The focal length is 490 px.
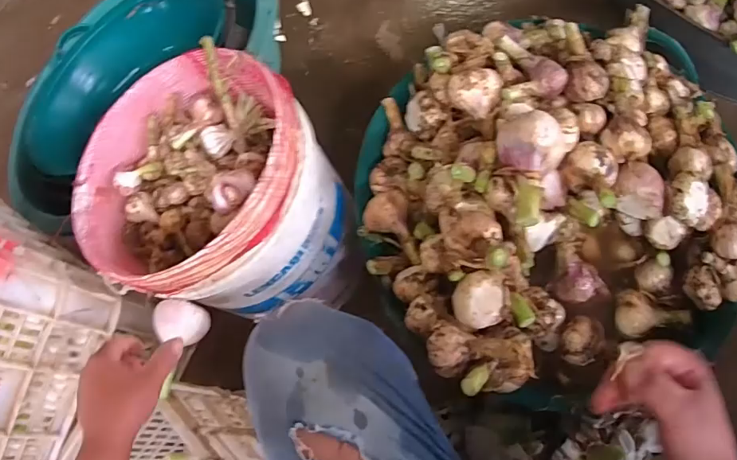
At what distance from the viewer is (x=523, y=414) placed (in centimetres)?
58.9

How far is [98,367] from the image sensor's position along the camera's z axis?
36.6cm

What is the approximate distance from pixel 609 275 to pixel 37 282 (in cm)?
69.3

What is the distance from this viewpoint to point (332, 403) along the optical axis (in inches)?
16.48

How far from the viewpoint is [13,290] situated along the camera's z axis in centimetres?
41.3

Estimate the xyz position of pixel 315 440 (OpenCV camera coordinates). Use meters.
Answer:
(-0.043, 0.186, 0.403)

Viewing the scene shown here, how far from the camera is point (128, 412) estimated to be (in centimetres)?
34.1

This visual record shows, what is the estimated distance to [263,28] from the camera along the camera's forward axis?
819 millimetres

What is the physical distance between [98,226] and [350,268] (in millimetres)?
388

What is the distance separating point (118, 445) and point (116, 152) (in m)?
0.419

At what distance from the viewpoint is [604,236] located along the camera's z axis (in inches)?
23.61

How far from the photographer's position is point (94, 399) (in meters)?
0.342

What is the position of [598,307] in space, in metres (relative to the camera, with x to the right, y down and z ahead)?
(0.296, 0.088, 0.571)

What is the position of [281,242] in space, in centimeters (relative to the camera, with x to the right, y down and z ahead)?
(-9.5, 1.3, 53.2)

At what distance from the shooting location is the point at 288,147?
491mm
